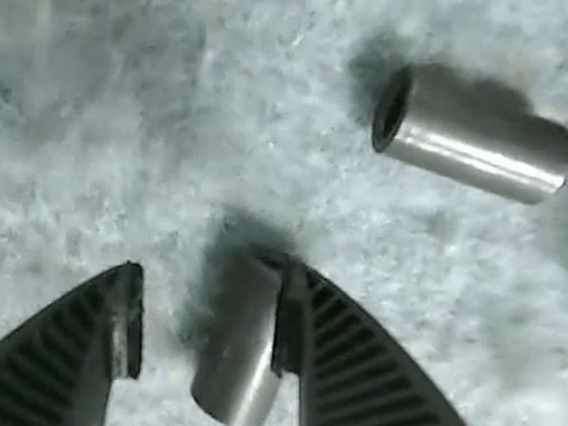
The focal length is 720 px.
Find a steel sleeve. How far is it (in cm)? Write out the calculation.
Position in the image: (241, 347)
Edges: (224, 423), (269, 266)
Size in the image = sqrt((269 - 224)^2 + (423 - 266)^2) = 163 px
True size: about 3.4 cm
Distance = focal length * true size / size in the image = 720 * 3.4 / 163 = 15.0 cm
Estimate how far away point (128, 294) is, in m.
0.11
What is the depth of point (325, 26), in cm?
14.6
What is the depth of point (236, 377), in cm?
14.7
